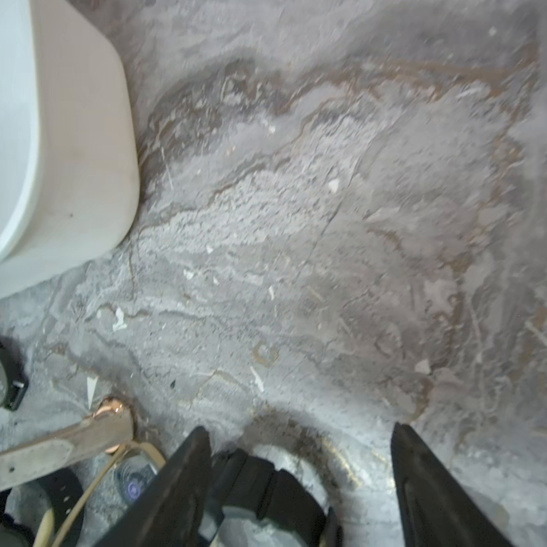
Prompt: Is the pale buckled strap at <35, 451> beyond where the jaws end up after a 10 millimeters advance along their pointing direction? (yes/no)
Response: Yes

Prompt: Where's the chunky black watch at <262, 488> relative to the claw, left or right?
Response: Left

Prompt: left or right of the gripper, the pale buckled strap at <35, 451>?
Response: Left

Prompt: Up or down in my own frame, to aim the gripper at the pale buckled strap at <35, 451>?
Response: Down

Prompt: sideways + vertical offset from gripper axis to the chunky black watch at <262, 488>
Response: 19 millimeters left; 51 millimeters down

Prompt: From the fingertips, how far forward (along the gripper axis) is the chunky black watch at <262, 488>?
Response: Roughly 17 millimeters

